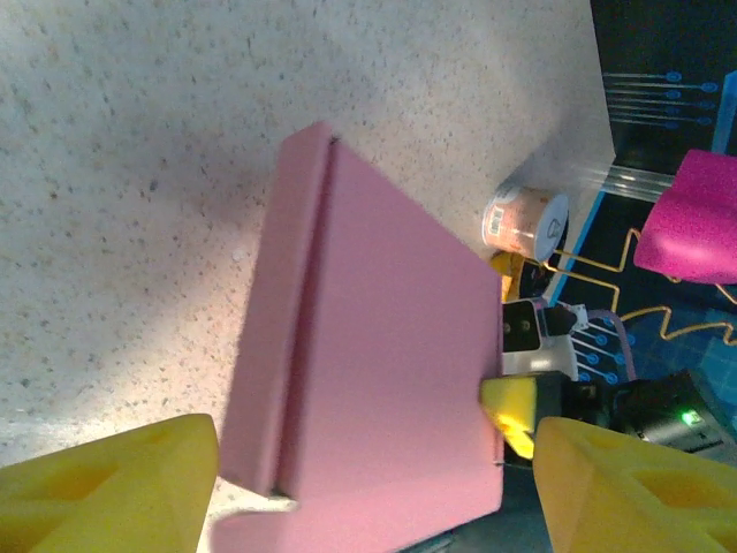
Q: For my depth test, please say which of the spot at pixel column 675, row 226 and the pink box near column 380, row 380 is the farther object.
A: spot at pixel column 675, row 226
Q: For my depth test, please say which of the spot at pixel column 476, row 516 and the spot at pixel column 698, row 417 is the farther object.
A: spot at pixel column 698, row 417
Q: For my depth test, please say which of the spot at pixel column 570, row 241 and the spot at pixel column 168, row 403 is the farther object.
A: spot at pixel column 570, row 241
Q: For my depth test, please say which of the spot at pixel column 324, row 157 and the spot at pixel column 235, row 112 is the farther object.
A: spot at pixel column 235, row 112
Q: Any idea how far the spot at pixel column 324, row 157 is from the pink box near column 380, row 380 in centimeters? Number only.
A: 9.3
